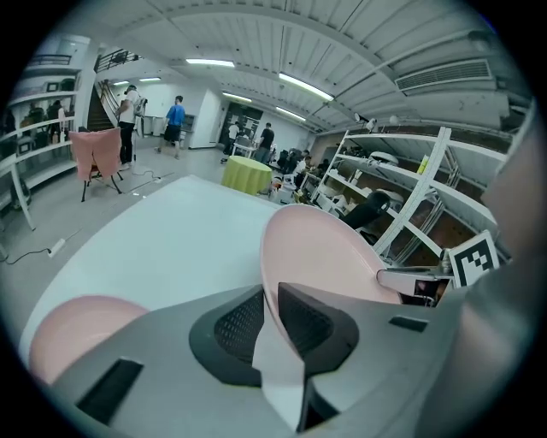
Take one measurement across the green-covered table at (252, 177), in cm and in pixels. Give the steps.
Real size ≈ 62.1 cm
Edge pixels: (225, 168), (270, 183)
Apparent size = sqrt((270 - 225)^2 + (183 - 168)^2) = 47 px
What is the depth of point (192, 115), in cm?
354.6
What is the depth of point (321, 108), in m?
3.250
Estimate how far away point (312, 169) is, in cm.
440.0
